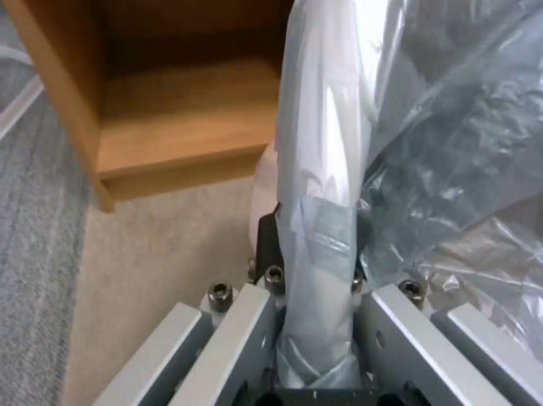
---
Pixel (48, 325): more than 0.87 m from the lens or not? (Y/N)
N
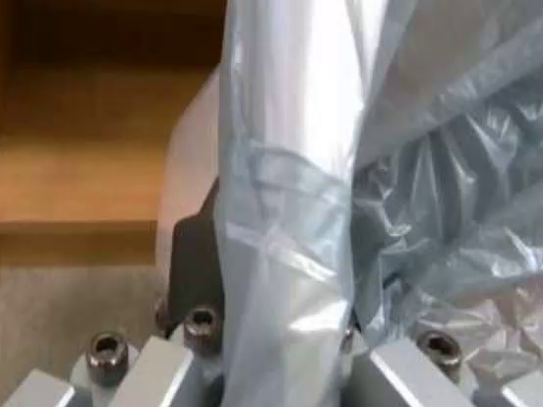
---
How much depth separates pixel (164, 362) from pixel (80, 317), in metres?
It's 0.369 m farther away.
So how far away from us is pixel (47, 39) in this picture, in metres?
Roughly 0.572 m.
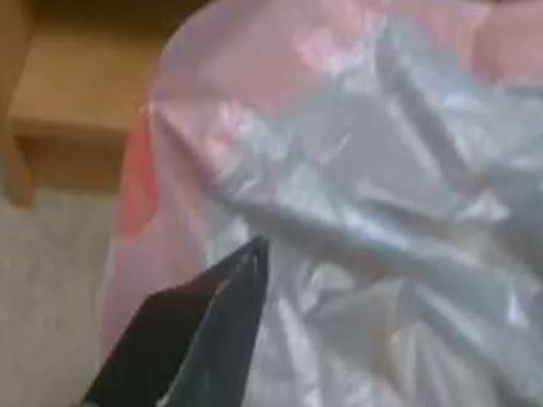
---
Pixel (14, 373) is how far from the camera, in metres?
Depth: 0.453 m.
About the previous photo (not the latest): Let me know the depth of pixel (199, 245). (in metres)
Maybe 0.130 m.
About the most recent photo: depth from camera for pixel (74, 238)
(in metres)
0.513 m.
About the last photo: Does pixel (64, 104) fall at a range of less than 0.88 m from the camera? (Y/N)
Y
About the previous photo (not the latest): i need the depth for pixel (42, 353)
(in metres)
I'd estimate 0.430 m.
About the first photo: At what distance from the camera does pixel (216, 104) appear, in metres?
It's about 0.505 m away.
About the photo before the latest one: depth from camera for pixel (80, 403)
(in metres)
0.085 m from the camera.
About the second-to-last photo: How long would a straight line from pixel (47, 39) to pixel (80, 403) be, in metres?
Roughly 0.575 m in a straight line.
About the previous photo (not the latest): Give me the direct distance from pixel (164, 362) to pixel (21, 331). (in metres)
0.414 m or so.
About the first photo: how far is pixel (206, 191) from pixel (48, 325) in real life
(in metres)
Approximately 0.260 m.
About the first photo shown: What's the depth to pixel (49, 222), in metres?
The depth is 0.442 m.
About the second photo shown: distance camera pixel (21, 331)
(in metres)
Approximately 0.434 m.
